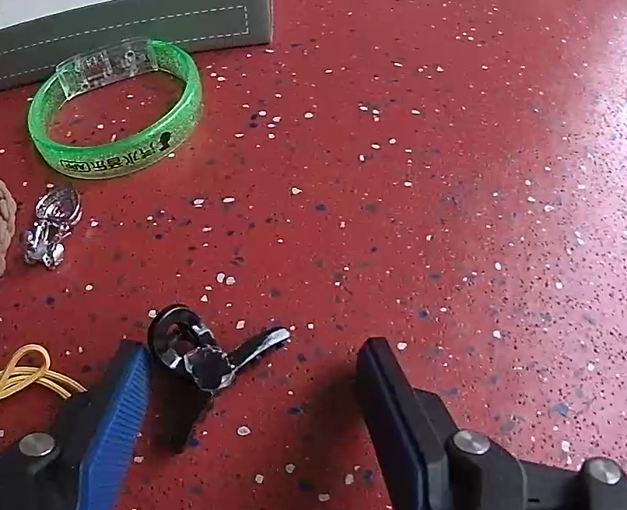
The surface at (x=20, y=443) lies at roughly 6.9 centimetres from the camera.
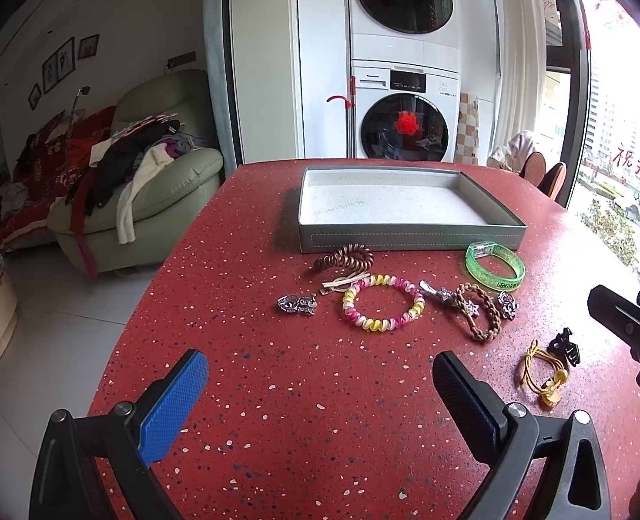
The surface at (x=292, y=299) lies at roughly 22.8 centimetres from the camera.
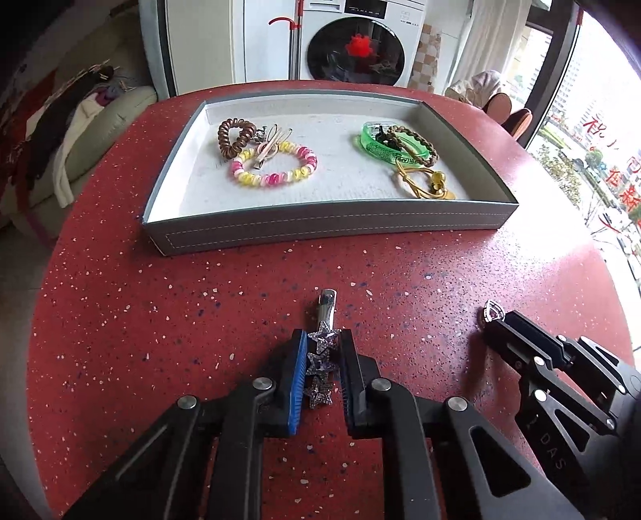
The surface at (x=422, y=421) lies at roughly 6.4 centimetres from the camera.
